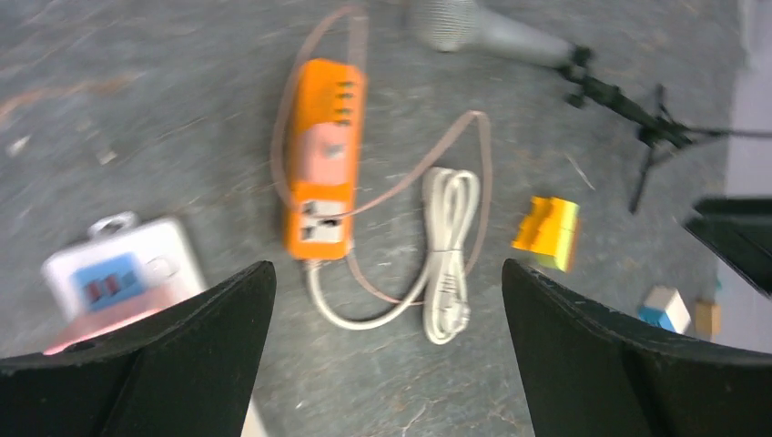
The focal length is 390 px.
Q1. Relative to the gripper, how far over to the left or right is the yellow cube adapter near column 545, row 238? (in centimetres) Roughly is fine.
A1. 17 right

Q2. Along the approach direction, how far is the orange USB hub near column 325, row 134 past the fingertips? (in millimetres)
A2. 137

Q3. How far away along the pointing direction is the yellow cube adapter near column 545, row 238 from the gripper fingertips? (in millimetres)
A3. 179

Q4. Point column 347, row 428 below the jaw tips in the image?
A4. yes

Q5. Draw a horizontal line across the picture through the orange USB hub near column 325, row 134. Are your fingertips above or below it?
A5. below

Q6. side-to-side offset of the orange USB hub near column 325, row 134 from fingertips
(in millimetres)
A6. 43 left

